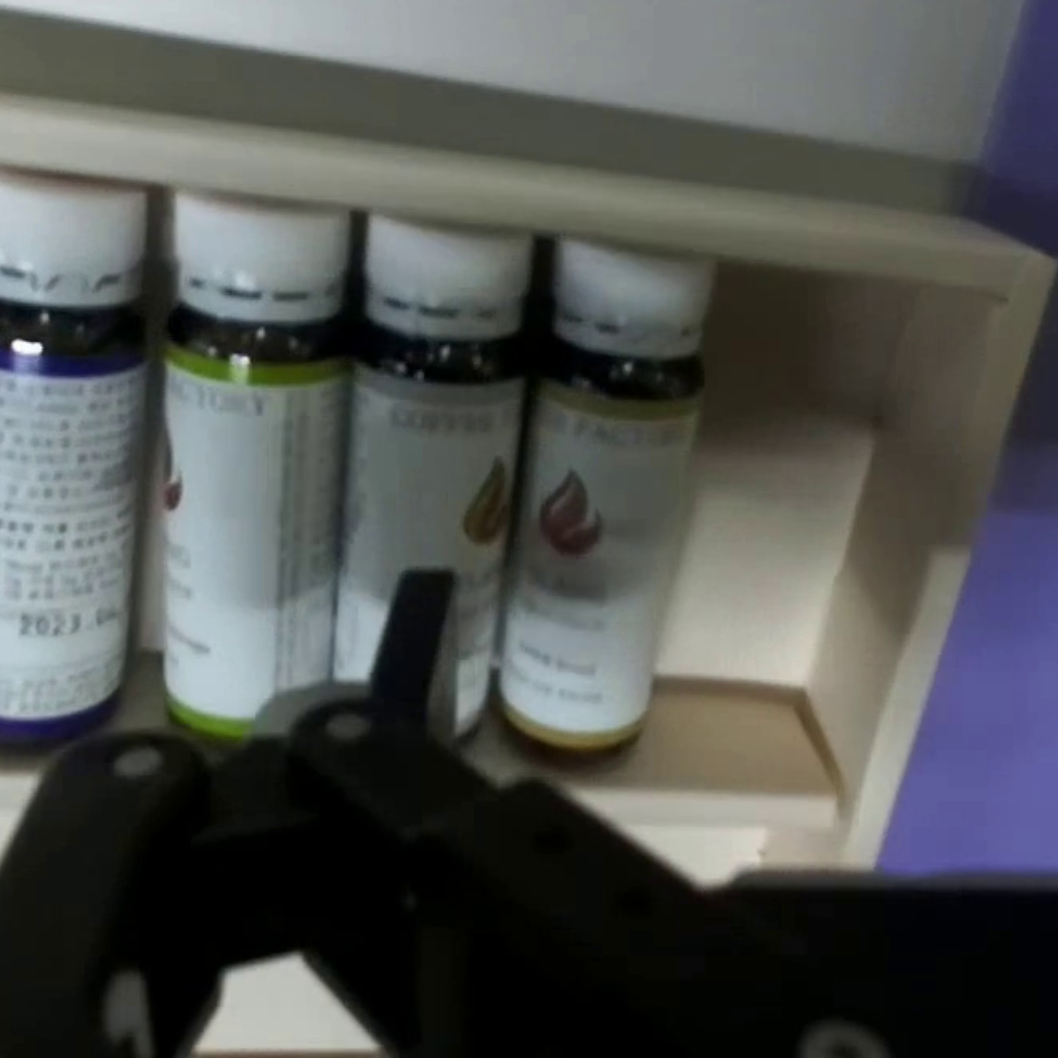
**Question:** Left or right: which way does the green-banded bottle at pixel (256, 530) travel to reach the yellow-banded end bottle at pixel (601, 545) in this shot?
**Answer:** right

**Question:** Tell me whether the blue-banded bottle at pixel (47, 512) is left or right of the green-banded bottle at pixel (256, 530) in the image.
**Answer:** left

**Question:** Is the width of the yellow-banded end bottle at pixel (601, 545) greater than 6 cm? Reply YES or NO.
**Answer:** NO

